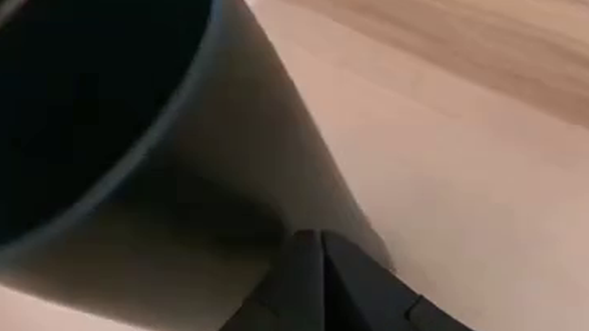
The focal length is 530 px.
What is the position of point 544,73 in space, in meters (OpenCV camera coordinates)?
(0.096, -0.035, 0.204)

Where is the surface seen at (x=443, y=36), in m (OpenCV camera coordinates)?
(0.066, -0.058, 0.235)

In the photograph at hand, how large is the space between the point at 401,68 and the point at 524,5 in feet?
0.19

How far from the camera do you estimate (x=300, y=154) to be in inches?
4.33

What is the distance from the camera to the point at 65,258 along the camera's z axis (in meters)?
0.08

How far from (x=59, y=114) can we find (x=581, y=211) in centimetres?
16.3

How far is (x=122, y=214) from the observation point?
0.08 meters

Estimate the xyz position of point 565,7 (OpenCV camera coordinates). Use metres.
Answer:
(0.110, -0.064, 0.215)

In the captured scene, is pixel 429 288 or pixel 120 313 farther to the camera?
pixel 429 288

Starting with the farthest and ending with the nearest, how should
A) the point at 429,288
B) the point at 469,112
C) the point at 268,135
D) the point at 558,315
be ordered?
1. the point at 469,112
2. the point at 429,288
3. the point at 558,315
4. the point at 268,135

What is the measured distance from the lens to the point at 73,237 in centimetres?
7.7

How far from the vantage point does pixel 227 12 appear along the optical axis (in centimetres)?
8.6

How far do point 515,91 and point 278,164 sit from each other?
0.14 metres

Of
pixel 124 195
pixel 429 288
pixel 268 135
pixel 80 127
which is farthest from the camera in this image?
pixel 429 288

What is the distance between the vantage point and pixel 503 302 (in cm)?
16.9

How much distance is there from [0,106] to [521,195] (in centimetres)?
16.4

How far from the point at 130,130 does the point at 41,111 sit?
2.4cm

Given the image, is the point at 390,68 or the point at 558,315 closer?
the point at 558,315

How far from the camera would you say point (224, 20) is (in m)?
0.08

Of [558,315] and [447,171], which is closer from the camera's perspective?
[558,315]

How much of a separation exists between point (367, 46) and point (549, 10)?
3.07 inches

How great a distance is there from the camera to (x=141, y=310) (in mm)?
103

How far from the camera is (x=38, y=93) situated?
0.13 m
